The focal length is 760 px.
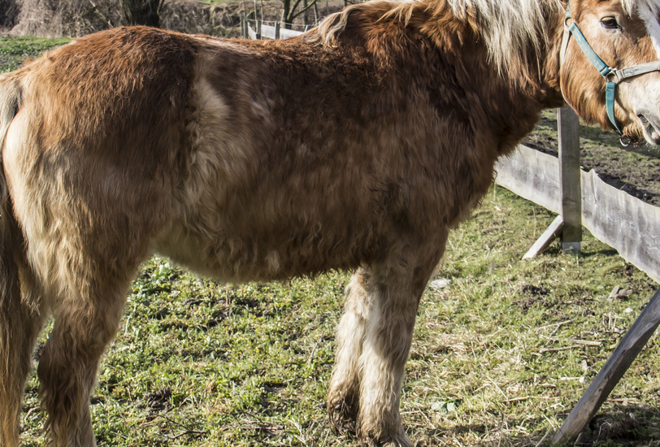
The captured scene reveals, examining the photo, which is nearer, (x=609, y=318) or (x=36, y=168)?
(x=36, y=168)

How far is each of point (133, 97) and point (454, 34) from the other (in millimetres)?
1620

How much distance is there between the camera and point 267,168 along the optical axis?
3189 mm

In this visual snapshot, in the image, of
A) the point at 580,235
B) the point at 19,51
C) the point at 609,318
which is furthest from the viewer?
the point at 19,51

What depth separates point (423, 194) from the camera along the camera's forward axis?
11.4ft

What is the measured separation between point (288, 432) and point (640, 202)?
3.04 metres

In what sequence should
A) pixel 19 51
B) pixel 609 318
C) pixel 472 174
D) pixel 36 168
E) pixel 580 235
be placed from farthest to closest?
pixel 19 51 → pixel 580 235 → pixel 609 318 → pixel 472 174 → pixel 36 168

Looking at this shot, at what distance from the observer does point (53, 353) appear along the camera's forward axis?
2.99 metres

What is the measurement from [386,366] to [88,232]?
5.08ft

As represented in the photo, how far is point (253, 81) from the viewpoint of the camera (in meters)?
3.21

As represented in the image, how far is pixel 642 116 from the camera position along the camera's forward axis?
327 centimetres

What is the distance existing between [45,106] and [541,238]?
477cm

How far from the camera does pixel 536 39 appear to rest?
359 centimetres

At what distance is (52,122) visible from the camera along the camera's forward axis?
2.89 m

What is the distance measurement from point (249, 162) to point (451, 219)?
3.50ft

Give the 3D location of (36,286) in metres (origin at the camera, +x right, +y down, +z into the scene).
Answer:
(-1.22, 0.26, 3.13)

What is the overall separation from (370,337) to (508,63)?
1.48m

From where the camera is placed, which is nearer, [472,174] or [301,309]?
[472,174]

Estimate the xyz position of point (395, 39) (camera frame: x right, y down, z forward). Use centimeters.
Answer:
(31, -88, 362)

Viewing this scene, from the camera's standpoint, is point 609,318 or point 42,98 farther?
point 609,318

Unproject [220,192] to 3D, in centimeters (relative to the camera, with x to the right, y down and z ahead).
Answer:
(-45, -13, 312)

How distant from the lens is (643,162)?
32.2ft

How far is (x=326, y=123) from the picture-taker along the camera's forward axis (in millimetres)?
3304
